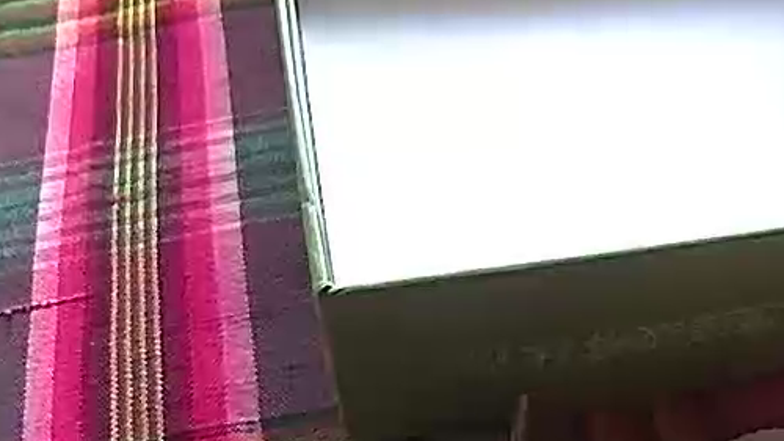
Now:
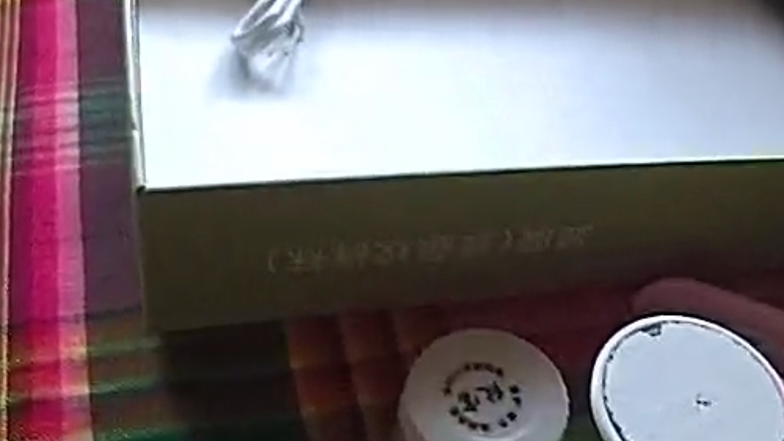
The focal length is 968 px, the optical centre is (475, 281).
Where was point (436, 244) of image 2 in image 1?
[709, 317]
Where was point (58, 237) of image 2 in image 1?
[221, 319]
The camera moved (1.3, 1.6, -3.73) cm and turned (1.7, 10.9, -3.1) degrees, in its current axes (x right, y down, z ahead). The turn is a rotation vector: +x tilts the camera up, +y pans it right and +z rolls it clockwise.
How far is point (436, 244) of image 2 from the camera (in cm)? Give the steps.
Match in image 1: (709, 317)
Lens distortion: small
Without the rotation = (709, 317) rotated by (-1.7, -10.9, 3.1) degrees = (518, 352)
Disparity in y = 352 - 244 = 108 px
Pixels from centre = 352 - 281 = 71 px
Depth = (focal length × move down - pixels from centre × move ahead) / disparity = (968 × 1.6 - 71 × (-3.73)) / 108 = (1548.8 - (-264.83)) / 108 = 1813.63 / 108 = 16.8 cm
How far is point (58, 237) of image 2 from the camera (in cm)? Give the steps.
Match in image 1: (221, 319)
Lens distortion: too large to triangulate
Estimated depth ≈ 17.8 cm
